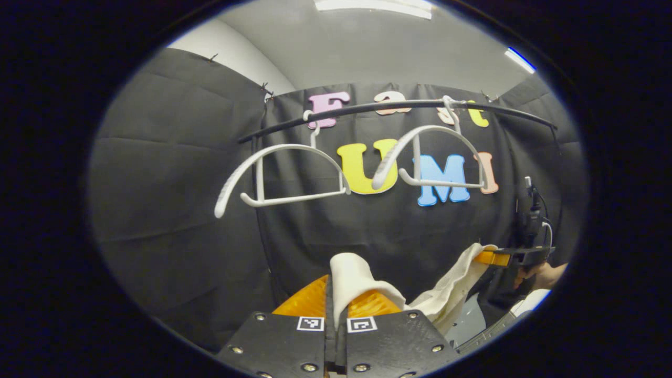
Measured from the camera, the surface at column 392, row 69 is 1698 mm away.
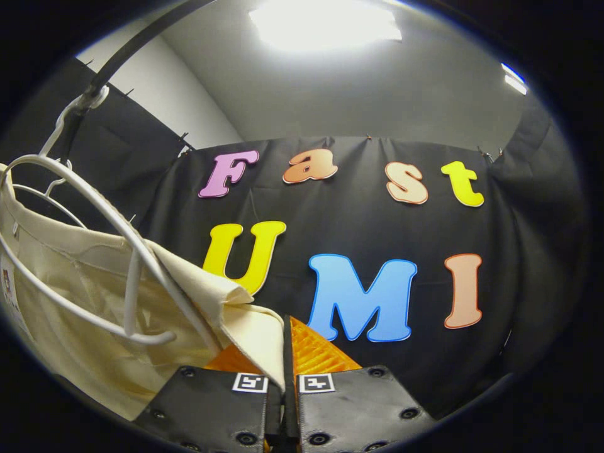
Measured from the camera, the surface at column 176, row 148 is 1049 mm away.
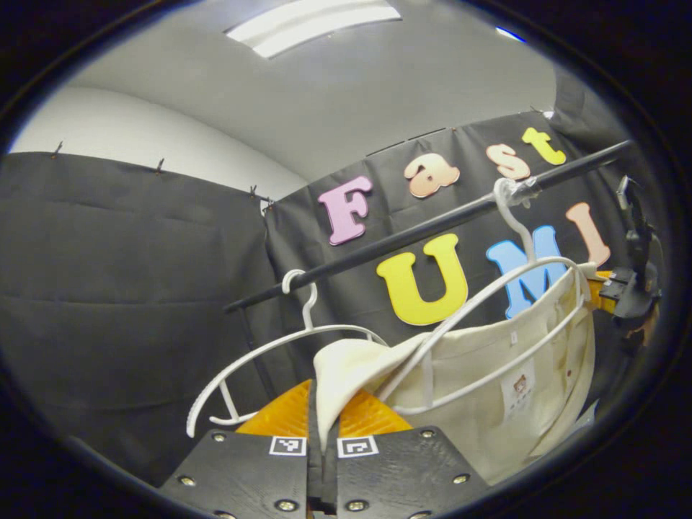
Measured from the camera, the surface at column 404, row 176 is 991 mm away.
